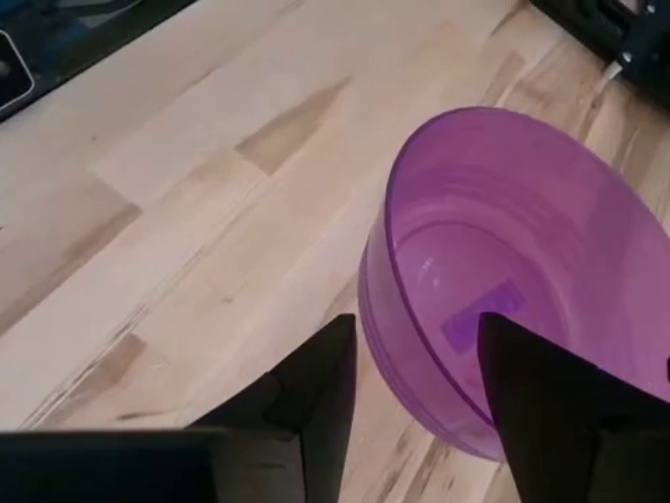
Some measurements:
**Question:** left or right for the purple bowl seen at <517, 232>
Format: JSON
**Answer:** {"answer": "right"}

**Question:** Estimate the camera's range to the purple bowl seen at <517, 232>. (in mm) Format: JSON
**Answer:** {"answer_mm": 191}

